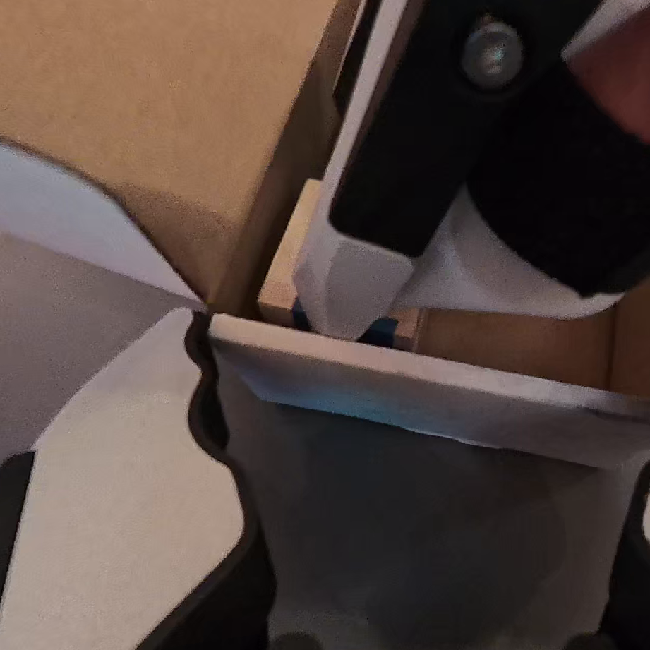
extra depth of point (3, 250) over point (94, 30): 6.4 cm.
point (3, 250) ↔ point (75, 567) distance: 15.9 cm.
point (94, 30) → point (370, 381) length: 10.0 cm.
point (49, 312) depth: 19.7 cm.
